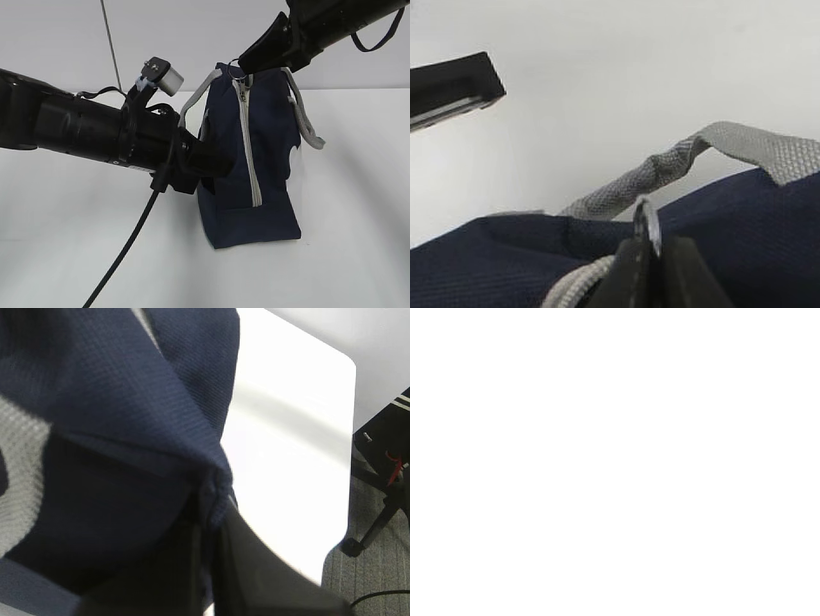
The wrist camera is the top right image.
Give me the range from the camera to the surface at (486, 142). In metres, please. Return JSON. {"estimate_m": 0.434}
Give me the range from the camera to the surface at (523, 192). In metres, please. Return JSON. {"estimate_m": 0.413}
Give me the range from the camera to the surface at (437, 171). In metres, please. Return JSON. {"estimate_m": 0.425}
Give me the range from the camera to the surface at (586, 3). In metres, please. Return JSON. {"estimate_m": 0.495}
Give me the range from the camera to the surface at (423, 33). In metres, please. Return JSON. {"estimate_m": 0.488}
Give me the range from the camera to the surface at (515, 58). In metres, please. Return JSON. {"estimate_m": 0.471}
